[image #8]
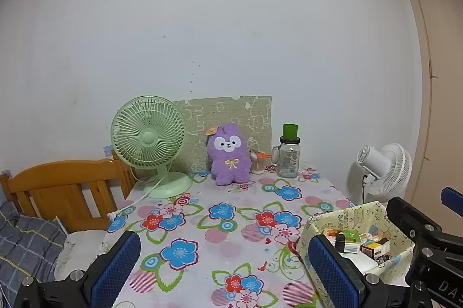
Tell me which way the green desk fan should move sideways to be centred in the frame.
Right
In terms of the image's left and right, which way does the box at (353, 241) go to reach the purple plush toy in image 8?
Left
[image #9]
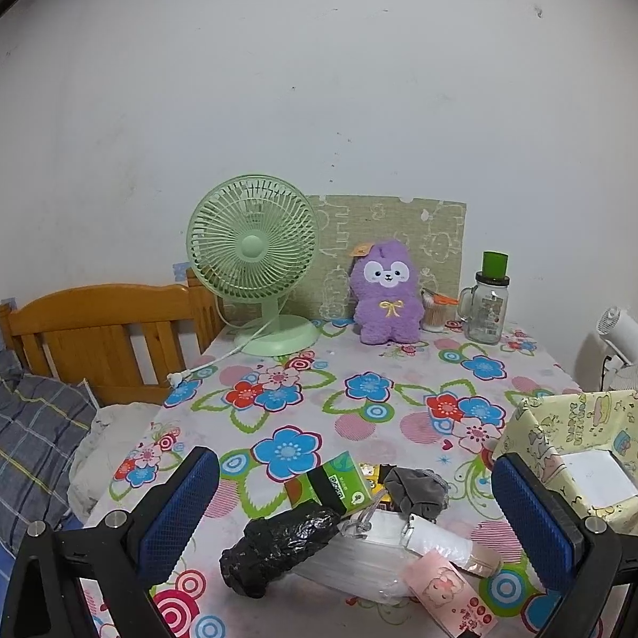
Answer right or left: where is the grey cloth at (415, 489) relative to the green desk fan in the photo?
Right
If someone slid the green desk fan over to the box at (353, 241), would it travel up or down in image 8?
Down
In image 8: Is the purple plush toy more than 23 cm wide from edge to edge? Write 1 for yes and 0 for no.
0
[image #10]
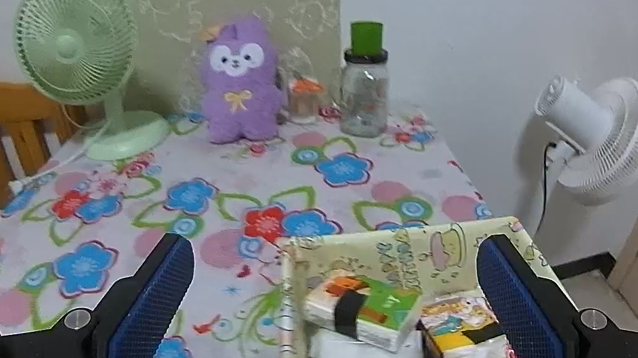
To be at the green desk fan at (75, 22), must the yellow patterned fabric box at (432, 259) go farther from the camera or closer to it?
Farther
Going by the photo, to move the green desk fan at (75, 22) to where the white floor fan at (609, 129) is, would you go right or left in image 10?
Right
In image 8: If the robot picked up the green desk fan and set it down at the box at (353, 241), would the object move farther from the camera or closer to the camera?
Closer
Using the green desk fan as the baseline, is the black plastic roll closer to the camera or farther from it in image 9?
Closer
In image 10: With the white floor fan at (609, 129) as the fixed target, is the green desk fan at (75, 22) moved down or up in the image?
Down
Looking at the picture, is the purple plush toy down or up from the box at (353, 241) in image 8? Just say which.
Up
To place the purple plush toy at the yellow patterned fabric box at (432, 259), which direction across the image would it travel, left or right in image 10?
Right
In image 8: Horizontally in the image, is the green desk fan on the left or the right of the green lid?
Left
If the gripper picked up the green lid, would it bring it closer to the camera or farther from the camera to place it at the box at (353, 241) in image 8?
Closer
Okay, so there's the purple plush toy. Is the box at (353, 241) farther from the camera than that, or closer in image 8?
Closer
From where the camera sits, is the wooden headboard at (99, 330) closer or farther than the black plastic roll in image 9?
Farther
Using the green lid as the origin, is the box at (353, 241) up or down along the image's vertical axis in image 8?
Down
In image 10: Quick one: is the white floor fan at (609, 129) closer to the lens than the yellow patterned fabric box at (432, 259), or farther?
Farther
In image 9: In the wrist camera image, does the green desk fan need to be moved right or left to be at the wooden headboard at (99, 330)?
Left
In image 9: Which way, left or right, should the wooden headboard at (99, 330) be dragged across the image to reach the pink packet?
Right
